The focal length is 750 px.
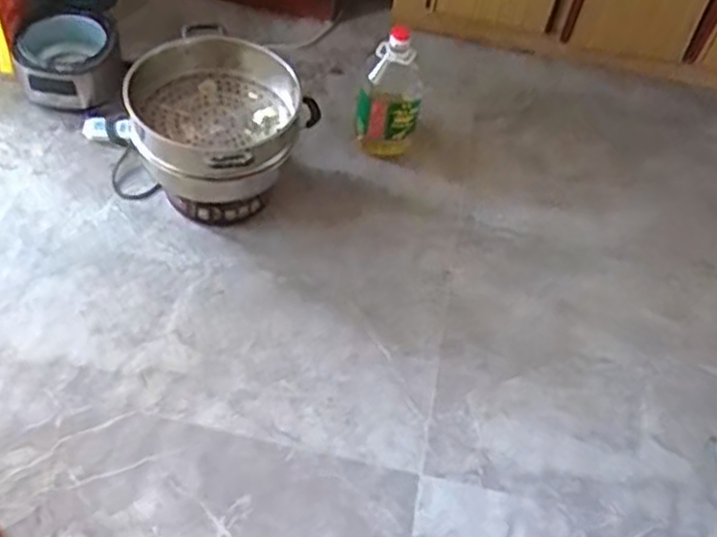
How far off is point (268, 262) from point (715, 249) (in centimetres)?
110.7

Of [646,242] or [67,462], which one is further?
[646,242]

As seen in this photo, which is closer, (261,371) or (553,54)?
(261,371)

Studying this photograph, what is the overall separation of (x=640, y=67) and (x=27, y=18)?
1676 millimetres

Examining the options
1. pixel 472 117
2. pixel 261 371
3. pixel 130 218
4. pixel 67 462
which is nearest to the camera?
pixel 67 462

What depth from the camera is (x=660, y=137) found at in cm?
203.9

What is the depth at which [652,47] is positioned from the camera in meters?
2.125

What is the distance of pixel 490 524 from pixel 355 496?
0.263 m

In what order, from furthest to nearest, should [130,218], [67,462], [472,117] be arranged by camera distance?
[472,117] → [130,218] → [67,462]

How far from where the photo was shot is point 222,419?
151.2 centimetres

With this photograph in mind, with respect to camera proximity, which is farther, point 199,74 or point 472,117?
point 472,117

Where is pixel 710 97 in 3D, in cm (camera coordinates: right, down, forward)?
(99.1, -48.0, 211.5)

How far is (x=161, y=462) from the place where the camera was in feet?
4.724

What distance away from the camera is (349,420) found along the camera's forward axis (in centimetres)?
153.1

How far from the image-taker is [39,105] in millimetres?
1880

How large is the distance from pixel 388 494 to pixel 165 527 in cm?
41.7

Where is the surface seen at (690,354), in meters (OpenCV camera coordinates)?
(0.756, 0.195, 1.712)

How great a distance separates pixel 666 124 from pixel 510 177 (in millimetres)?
481

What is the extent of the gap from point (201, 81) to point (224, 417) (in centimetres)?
76.7

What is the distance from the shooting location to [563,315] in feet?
5.663

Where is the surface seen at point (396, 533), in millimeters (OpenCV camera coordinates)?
(70, 493, 1397)

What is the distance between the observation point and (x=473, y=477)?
1479 mm

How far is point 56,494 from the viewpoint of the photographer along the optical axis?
1.376 meters
